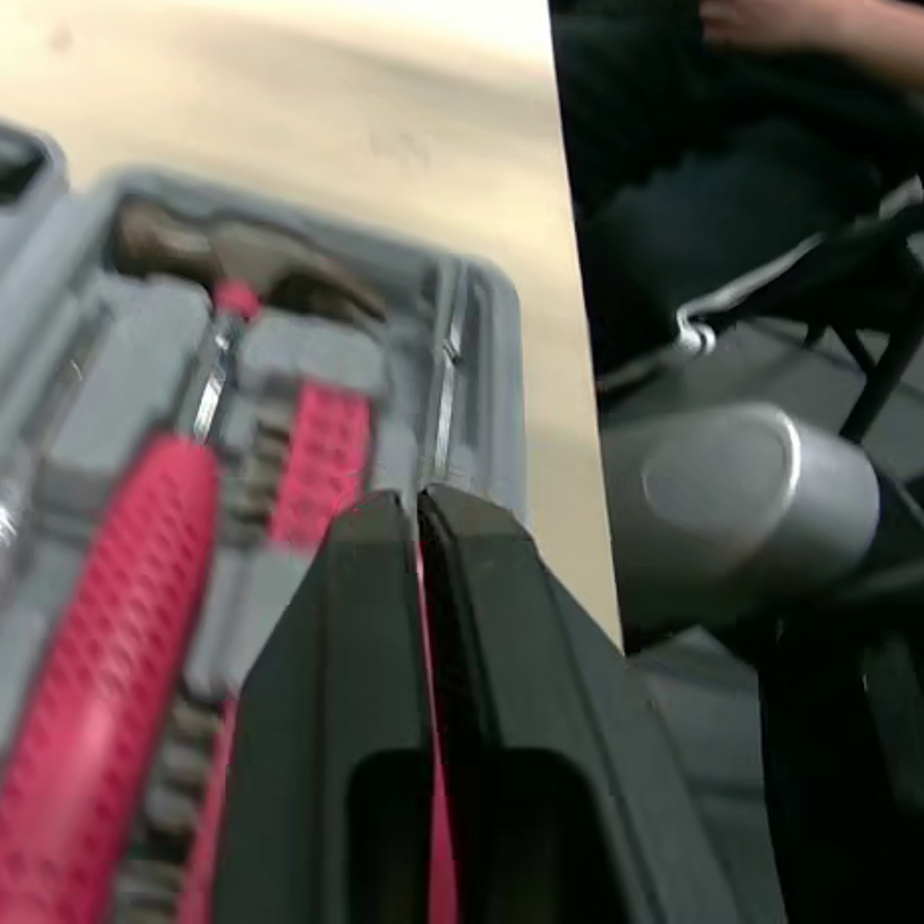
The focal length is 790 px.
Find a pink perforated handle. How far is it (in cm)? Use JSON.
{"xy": [54, 839], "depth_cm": 10.9}
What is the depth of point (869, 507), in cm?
29.6
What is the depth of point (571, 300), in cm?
23.0
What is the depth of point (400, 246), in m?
0.214
